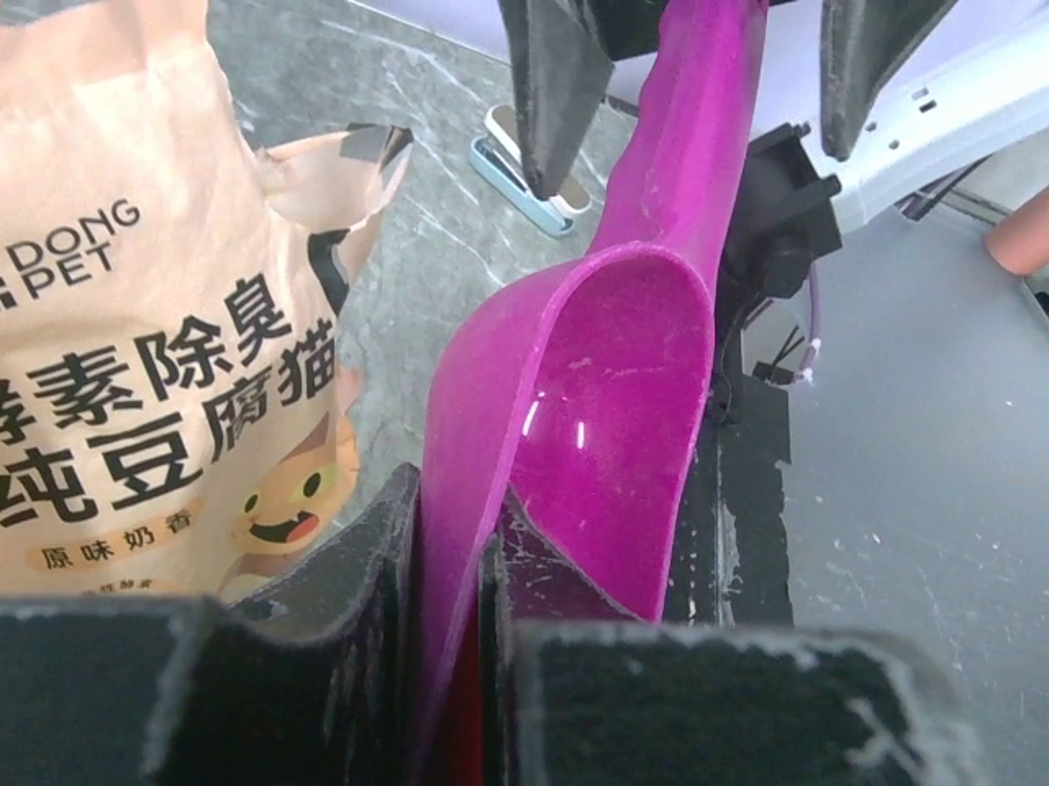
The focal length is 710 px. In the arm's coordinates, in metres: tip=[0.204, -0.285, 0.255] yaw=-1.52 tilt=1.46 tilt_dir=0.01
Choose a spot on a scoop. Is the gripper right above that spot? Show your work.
Scoop: pixel (572, 372)
Where the gripper would land: (457, 480)
Offset right in the picture ≈ 0.023 m
Offset up in the picture ≈ 0.026 m
Picture right, in the arm's axes = (cos(yaw), sin(yaw)) = (cos(-1.52), sin(-1.52)) = (0.051, -0.999)
Picture up, in the arm's axes = (-sin(yaw), cos(yaw)) = (0.999, 0.051)
Move = offset right × picture right + offset up × picture up = 0.023 × (0.051, -0.999) + 0.026 × (0.999, 0.051) = (0.027, -0.022) m
Goal = tip + move = (0.204, -0.285) + (0.027, -0.022) = (0.231, -0.307) m
Distance to move = √(0.027² + (-0.022)²) = 0.035 m
Lined up (within 0.02 m)? 0.035 ≥ 0.02, so no
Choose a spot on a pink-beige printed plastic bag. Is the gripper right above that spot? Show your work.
Pink-beige printed plastic bag: pixel (76, 269)
Where the gripper would land: (457, 480)
Offset right in the picture ≈ -0.090 m
Offset up in the picture ≈ 0.049 m
Picture right, in the arm's axes = (cos(yaw), sin(yaw)) = (cos(-1.52), sin(-1.52)) = (0.051, -0.999)
Picture up, in the arm's axes = (-sin(yaw), cos(yaw)) = (0.999, 0.051)
Move = offset right × picture right + offset up × picture up = -0.090 × (0.051, -0.999) + 0.049 × (0.999, 0.051) = (0.044, 0.092) m
Goal = tip + move = (0.204, -0.285) + (0.044, 0.092) = (0.248, -0.193) m
Distance to move = √(0.044² + 0.092²) = 0.102 m
Lined up (within 0.02 m)? 0.102 ≥ 0.02, so no
